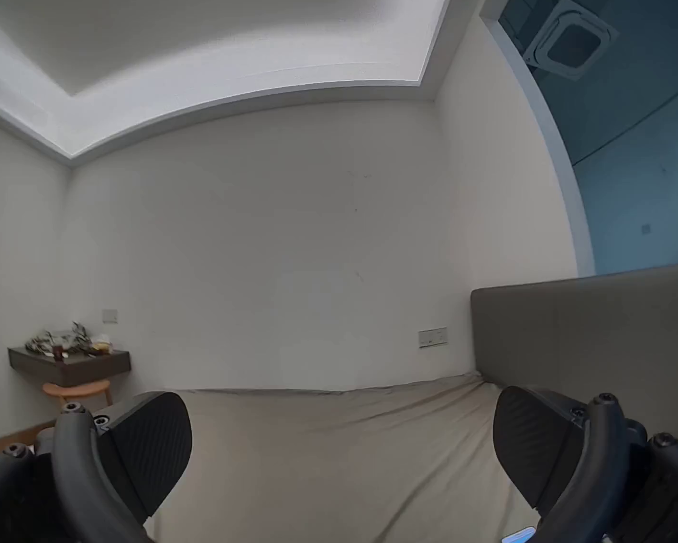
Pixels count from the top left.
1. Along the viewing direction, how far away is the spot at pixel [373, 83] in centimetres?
151 cm
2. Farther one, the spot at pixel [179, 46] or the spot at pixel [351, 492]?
the spot at pixel [179, 46]
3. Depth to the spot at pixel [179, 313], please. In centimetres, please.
150 cm
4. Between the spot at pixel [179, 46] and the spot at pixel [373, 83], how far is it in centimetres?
143 cm
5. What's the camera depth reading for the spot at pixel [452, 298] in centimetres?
149 cm
